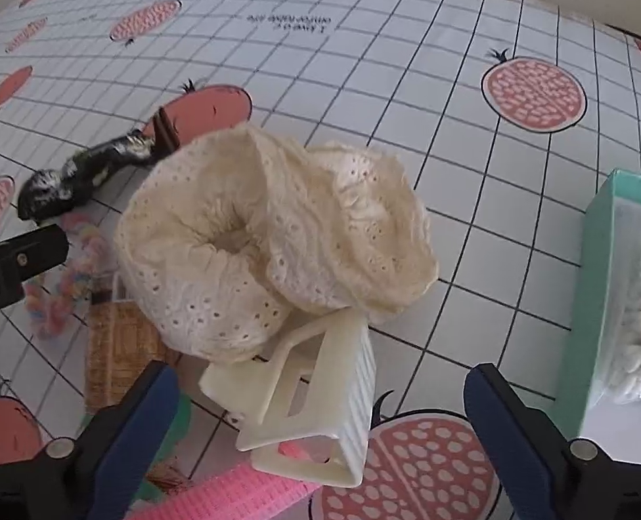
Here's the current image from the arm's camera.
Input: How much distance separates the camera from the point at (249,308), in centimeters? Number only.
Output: 12.7
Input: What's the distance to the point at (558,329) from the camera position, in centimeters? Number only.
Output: 14.1
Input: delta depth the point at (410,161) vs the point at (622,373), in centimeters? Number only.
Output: 7.9
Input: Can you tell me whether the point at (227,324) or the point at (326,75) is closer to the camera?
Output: point at (227,324)
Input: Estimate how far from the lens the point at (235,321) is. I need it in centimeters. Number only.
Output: 12.5
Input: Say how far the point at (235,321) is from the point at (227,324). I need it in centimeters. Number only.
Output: 0.3
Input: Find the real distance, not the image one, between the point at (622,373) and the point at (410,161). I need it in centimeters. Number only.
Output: 13.1
